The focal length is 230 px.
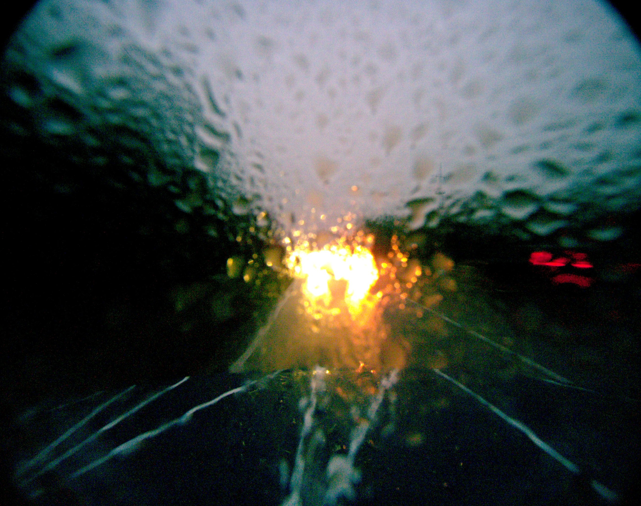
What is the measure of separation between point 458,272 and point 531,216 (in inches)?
615

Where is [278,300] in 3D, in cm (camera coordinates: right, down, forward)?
(-161, 169, 844)

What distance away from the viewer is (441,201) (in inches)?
1300

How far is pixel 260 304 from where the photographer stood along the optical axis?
7780 mm

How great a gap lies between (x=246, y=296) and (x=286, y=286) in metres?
3.08

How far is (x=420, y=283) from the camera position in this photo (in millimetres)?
10393

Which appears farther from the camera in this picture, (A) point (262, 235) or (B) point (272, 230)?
(B) point (272, 230)

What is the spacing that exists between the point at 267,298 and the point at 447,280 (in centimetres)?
850

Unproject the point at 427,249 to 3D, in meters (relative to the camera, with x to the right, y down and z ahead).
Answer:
(17.34, -1.01, 36.77)

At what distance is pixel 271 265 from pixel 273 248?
10.7ft

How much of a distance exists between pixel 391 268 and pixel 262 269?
1408 cm

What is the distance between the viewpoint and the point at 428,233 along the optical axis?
121 ft

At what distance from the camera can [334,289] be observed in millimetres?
9631

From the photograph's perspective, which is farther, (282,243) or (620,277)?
(282,243)

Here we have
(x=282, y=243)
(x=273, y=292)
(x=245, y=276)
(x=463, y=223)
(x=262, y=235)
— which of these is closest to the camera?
(x=273, y=292)

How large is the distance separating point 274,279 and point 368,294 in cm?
1426

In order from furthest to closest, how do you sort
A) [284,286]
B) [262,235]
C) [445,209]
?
[445,209] > [262,235] > [284,286]

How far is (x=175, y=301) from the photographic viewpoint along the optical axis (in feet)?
28.3

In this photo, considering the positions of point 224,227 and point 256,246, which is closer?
point 224,227

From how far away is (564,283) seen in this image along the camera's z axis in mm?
6389

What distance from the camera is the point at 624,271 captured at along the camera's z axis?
5404 millimetres

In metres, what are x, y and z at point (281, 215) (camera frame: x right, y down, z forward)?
(-13.62, -13.74, 76.64)

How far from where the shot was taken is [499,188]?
51021mm
